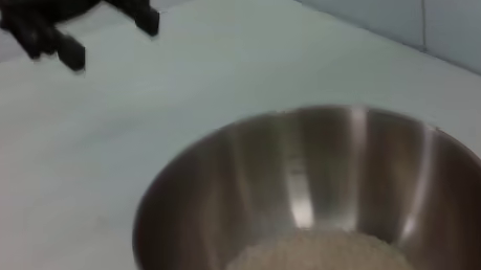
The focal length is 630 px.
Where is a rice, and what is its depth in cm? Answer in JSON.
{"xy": [305, 264], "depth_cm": 45.0}
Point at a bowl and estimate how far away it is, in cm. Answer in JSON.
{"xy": [377, 173], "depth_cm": 46.5}
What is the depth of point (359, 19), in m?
0.826
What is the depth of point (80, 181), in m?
0.601
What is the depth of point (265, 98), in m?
0.694
